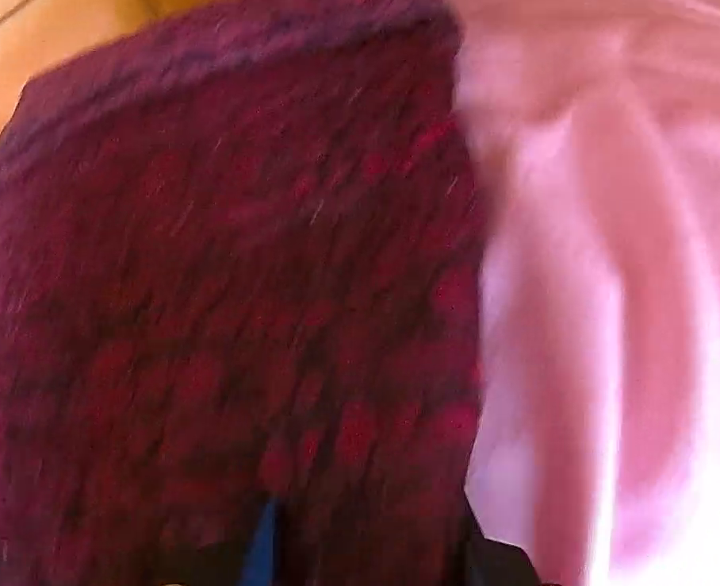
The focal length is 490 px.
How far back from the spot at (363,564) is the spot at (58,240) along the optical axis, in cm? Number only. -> 12.5
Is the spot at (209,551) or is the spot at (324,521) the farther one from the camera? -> spot at (324,521)
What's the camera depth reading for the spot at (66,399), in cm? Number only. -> 16.0
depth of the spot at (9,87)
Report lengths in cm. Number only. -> 50.9
